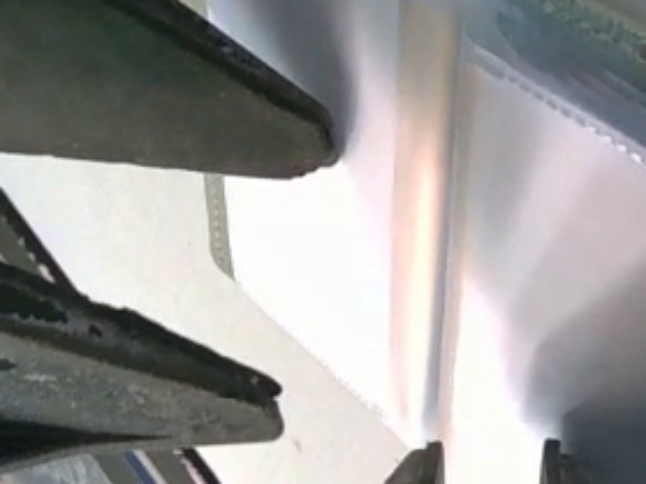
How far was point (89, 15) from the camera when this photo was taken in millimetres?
151

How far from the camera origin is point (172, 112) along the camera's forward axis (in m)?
0.163

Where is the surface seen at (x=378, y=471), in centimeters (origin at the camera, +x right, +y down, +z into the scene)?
(1.4, 5.5, 23.8)

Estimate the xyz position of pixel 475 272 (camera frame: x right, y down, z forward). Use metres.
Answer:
(0.023, 0.004, 0.145)

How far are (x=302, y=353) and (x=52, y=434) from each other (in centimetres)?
10.3

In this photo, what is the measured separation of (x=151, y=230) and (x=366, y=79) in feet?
0.498

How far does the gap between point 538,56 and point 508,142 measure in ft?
0.037

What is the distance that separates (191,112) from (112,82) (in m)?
0.012

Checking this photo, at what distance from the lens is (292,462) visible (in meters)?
0.284

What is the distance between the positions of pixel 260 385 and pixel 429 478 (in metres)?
0.026

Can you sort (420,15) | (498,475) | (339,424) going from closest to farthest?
(420,15) < (498,475) < (339,424)

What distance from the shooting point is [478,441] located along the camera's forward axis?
0.164m

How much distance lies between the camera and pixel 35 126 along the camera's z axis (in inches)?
6.75

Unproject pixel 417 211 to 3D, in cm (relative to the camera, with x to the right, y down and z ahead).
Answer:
(1.5, -0.4, 15.3)

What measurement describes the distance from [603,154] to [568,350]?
0.032 meters

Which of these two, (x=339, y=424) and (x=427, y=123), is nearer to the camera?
(x=427, y=123)

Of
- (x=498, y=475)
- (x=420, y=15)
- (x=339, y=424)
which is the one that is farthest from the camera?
(x=339, y=424)

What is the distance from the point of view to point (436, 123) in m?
0.141

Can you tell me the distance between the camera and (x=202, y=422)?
0.139 meters

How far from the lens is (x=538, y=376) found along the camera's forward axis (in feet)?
0.464

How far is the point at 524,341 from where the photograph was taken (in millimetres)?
141
